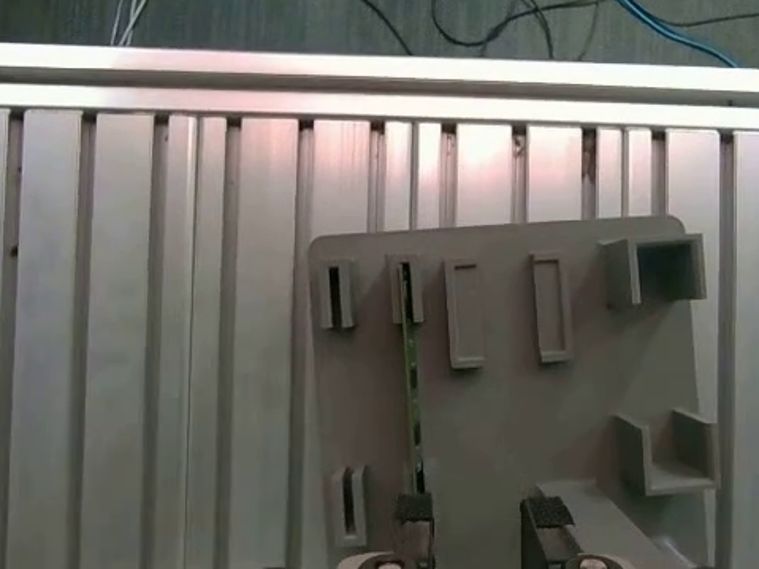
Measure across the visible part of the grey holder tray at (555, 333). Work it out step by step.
Real size ≈ 20.4 cm
Edge pixels: (322, 439), (695, 410)
Apparent size = √((695 - 322)² + (439 - 410)²) = 374 px
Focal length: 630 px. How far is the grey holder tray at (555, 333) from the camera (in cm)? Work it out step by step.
Depth = focal length · real size / apparent size = 630 · 20.4 / 374 = 34.4 cm
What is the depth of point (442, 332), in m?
0.34
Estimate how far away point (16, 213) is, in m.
0.35
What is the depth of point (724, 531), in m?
0.35
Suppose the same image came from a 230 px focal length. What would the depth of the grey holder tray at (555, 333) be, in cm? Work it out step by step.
Depth = focal length · real size / apparent size = 230 · 20.4 / 374 = 12.5 cm
